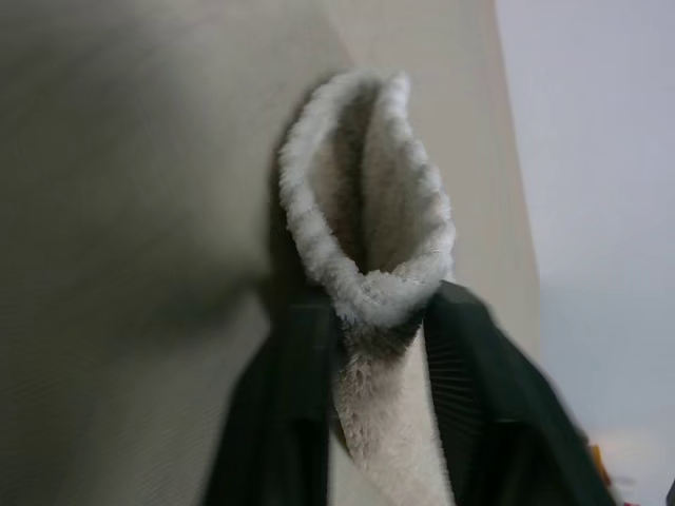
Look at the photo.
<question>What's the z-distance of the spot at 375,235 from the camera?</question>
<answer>121 millimeters.</answer>
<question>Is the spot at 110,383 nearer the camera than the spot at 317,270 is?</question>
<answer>Yes.</answer>
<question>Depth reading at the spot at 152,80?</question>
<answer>78 millimeters.</answer>
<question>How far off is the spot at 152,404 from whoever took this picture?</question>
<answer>75 millimeters.</answer>
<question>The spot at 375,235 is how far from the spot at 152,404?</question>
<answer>72 millimeters.</answer>
